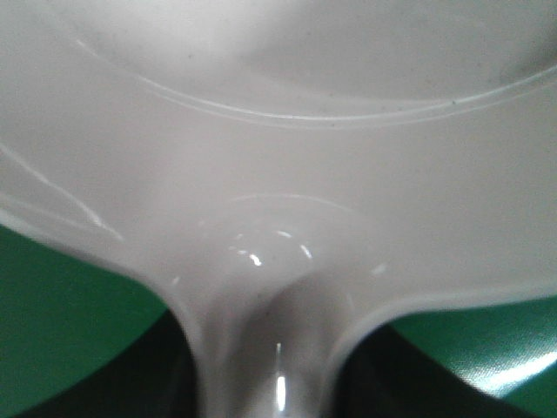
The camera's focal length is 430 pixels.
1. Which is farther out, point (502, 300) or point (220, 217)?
point (502, 300)
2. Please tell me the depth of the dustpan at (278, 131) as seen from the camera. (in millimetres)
114
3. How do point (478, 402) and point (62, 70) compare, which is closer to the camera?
point (478, 402)
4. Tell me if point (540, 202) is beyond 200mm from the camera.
no
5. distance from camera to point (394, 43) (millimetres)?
109
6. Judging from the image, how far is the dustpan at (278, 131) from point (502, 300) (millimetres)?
82
